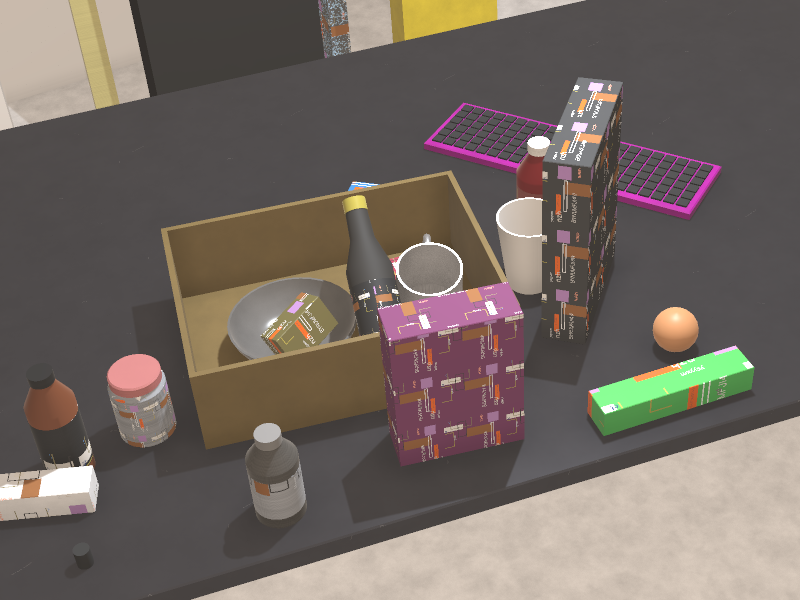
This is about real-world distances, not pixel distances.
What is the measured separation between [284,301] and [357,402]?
221 mm

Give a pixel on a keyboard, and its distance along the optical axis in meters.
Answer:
(638,164), 1.960 meters

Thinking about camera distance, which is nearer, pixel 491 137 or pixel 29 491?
pixel 29 491

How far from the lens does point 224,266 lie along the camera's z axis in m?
1.80

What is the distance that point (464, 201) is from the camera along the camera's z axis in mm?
1743

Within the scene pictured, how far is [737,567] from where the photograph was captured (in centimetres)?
254.1

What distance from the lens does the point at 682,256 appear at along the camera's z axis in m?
1.81

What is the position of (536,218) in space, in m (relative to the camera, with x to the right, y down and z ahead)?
(0.184, -0.110, 1.773)

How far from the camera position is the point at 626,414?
5.106 ft

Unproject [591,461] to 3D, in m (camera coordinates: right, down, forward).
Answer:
(0.224, 0.189, 1.538)

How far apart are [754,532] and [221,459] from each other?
140.0 cm

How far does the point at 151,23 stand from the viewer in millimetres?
3040

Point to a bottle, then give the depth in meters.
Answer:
(56, 421), 1.497 meters

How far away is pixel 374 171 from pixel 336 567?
3.073 ft

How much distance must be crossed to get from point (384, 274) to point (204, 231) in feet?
0.90

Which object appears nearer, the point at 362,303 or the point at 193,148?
the point at 362,303

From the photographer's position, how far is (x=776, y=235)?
183.7 centimetres

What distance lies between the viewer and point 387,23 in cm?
428.9

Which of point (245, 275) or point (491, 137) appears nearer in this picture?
point (245, 275)
